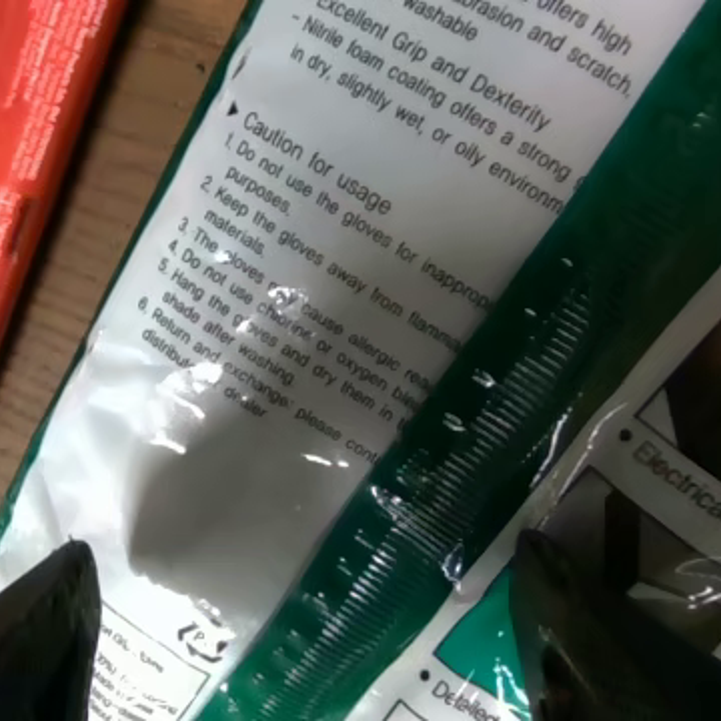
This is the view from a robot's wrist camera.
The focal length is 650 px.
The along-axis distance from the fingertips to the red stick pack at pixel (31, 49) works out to 3.8 cm.
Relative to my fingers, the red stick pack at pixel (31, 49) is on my left.
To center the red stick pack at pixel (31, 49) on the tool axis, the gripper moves 4.1 cm left and 7.3 cm up.
